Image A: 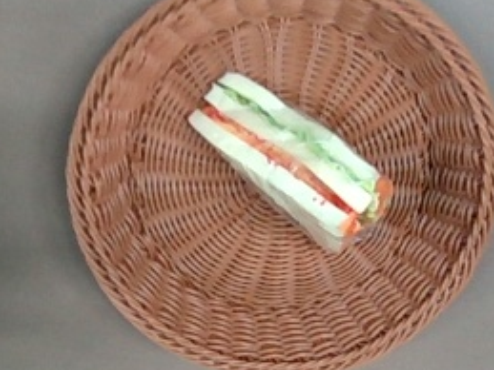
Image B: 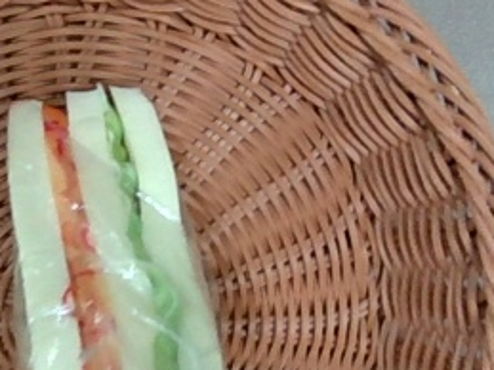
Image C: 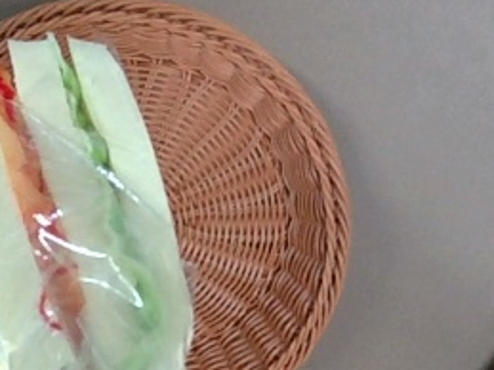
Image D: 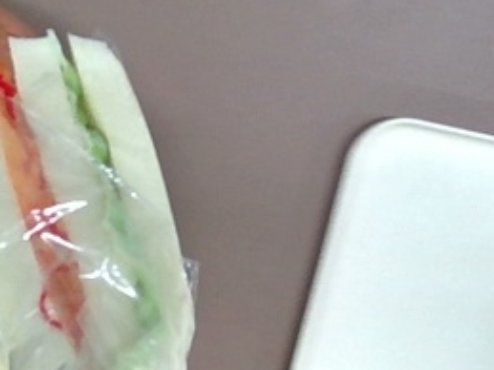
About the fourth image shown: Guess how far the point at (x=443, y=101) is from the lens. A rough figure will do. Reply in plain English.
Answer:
Approximately 48 cm.
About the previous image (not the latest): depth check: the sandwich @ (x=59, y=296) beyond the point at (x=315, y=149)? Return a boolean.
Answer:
false
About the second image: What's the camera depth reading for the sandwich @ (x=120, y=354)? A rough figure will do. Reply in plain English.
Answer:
Maybe 18 cm.
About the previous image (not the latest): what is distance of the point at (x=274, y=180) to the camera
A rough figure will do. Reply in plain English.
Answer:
Close to 50 cm.
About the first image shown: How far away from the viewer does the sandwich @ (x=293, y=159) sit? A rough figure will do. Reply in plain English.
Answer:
Estimated at 46 cm.
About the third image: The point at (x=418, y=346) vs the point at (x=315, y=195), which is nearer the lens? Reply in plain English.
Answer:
I'd say the point at (x=315, y=195).
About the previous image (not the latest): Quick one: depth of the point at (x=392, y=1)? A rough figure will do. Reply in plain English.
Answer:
About 47 cm from the camera.
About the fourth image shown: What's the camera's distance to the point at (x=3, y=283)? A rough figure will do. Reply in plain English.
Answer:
Estimated at 14 cm.
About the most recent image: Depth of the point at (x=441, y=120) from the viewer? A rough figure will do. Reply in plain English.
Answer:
The camera is 48 cm from the point at (x=441, y=120).
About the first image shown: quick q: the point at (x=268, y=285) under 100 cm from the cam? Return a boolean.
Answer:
true
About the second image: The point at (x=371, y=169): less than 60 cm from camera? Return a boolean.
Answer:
true
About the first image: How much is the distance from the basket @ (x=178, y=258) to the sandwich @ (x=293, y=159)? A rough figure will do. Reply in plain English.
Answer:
Best guess: 15 cm.
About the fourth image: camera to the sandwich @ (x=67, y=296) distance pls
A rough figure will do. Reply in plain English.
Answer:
14 cm, roughly.
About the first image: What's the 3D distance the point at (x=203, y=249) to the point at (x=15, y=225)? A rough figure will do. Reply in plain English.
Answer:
About 15 cm.
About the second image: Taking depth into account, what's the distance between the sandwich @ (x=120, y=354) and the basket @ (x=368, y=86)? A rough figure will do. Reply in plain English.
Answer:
Approximately 11 cm.
